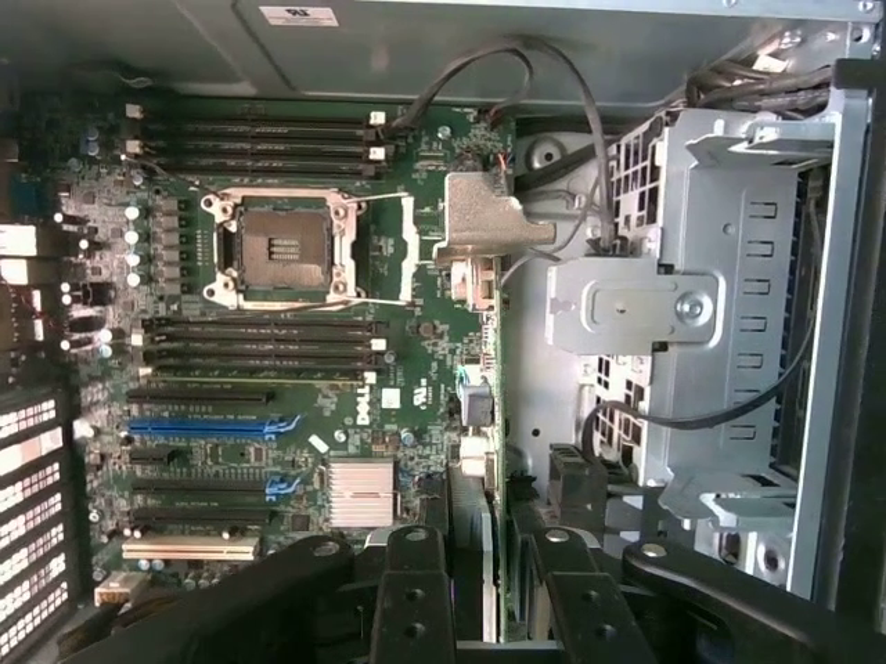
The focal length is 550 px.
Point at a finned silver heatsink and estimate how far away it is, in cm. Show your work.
Position in the image: (362, 483)
Opposite edges: (330, 493), (393, 493)
Apparent size = 393 - 330 = 63 px
Physical size: about 4.2 cm
Distance from the camera = focal length * physical size / apparent size = 550 * 4.2 / 63 = 36.7 cm
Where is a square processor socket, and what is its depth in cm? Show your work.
Position in the image: (284, 245)
Opposite edges: (240, 249), (330, 249)
Apparent size = 330 - 240 = 90 px
Physical size: about 5.6 cm
Distance from the camera = focal length * physical size / apparent size = 550 * 5.6 / 90 = 34.2 cm
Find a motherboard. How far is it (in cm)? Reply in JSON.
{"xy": [278, 339], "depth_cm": 34.8}
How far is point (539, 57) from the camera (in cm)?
25.8
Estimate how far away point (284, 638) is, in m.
0.089
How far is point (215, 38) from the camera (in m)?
0.254
